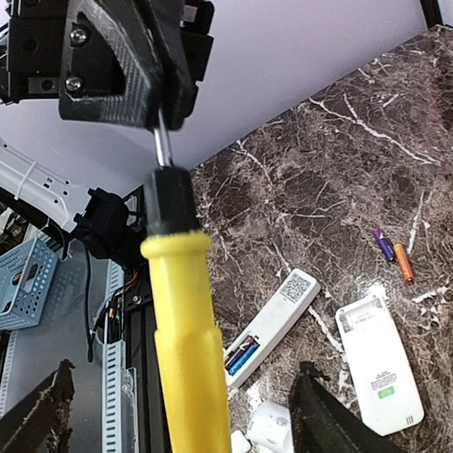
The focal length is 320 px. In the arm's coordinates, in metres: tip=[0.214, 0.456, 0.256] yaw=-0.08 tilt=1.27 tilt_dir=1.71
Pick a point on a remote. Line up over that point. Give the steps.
Remote: at (269, 326)
Spot straight below the gripper: (331, 428)
Offset right in the picture: about -0.042 m
Offset up in the picture: about 0.119 m
Picture right, in the arm's axes = (cos(yaw), sin(yaw)) = (cos(-0.08), sin(-0.08)) = (0.997, -0.080)
Picture up, in the arm's axes = (-sin(yaw), cos(yaw)) = (0.080, 0.997)
Move = offset right * picture right + offset up * picture up = -0.042 * (0.997, -0.080) + 0.119 * (0.080, 0.997) = (-0.032, 0.122) m
New position = tip + move = (0.214, 0.456) + (-0.032, 0.122) = (0.182, 0.578) m
Length of the move = sqrt((-0.032)^2 + 0.122^2) = 0.126 m
Lined up before the move (within 0.02 m)? 0.126 >= 0.02, so no
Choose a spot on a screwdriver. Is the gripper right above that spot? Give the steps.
Screwdriver: at (180, 322)
Spot straight below the gripper: (331, 428)
Offset right in the picture: about 0.017 m (measured in the arm's xy plane; from this camera angle, the point appears left of the landing spot)
Offset up in the picture: about 0.011 m
Picture right, in the arm's axes = (cos(yaw), sin(yaw)) = (cos(-0.08), sin(-0.08)) = (0.997, -0.080)
Picture up, in the arm's axes = (-sin(yaw), cos(yaw)) = (0.080, 0.997)
Move = offset right * picture right + offset up * picture up = 0.017 * (0.997, -0.080) + 0.011 * (0.080, 0.997) = (0.018, 0.010) m
New position = tip + move = (0.214, 0.456) + (0.018, 0.010) = (0.232, 0.466) m
Length of the move = sqrt(0.018^2 + 0.010^2) = 0.021 m
Lined up (within 0.02 m)? 0.021 >= 0.02, so no
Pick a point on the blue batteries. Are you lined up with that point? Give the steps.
Blue batteries: at (243, 358)
Spot straight below the gripper: (331, 428)
Offset right in the picture: about -0.077 m
Offset up in the picture: about 0.092 m
Picture right, in the arm's axes = (cos(yaw), sin(yaw)) = (cos(-0.08), sin(-0.08)) = (0.997, -0.080)
Picture up, in the arm's axes = (-sin(yaw), cos(yaw)) = (0.080, 0.997)
Move = offset right * picture right + offset up * picture up = -0.077 * (0.997, -0.080) + 0.092 * (0.080, 0.997) = (-0.069, 0.098) m
New position = tip + move = (0.214, 0.456) + (-0.069, 0.098) = (0.145, 0.554) m
Length of the move = sqrt((-0.069)^2 + 0.098^2) = 0.120 m
Lined up (within 0.02 m)? 0.120 >= 0.02, so no
